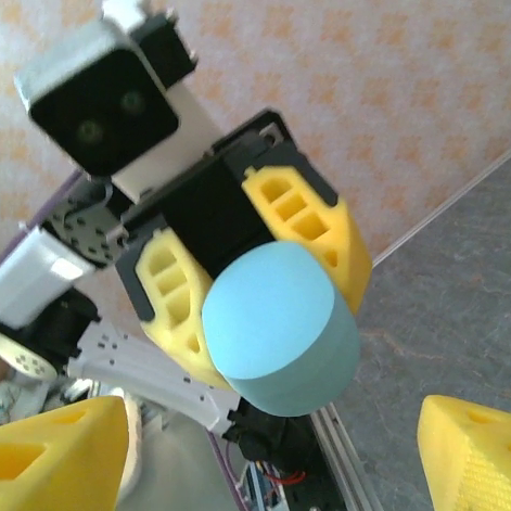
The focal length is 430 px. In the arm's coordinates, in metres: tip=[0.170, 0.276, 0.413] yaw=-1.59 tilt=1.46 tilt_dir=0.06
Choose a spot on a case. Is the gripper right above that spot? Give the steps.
Case: pixel (280, 327)
Going straight down, the gripper lands: below the picture
Error right in the picture ≈ 0.004 m
Error up in the picture ≈ 0.025 m
Picture right, in the arm's axes = (cos(yaw), sin(yaw)) = (cos(-1.59), sin(-1.59)) = (-0.019, -1.000)
Picture up, in the arm's axes = (-sin(yaw), cos(yaw)) = (1.000, -0.019)
Move = error right × picture right + error up × picture up = 0.004 × (-0.019, -1.000) + 0.025 × (1.000, -0.019) = (0.025, -0.004) m
Target = tip + move = (0.170, 0.276) + (0.025, -0.004) = (0.195, 0.272) m
Distance to move = √(0.025² + (-0.004)²) = 0.025 m
Lined up (within 0.02 m)? 0.025 ≥ 0.02, so no
